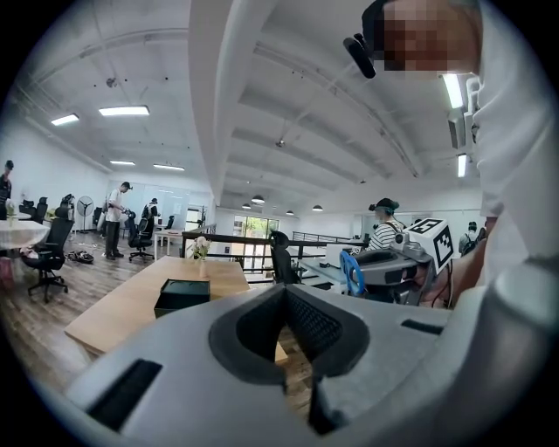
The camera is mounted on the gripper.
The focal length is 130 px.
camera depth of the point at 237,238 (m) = 1.6
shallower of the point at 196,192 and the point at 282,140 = point at 282,140
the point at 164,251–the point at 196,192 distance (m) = 2.8
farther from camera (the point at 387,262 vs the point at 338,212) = point at 338,212
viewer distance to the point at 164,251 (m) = 3.3
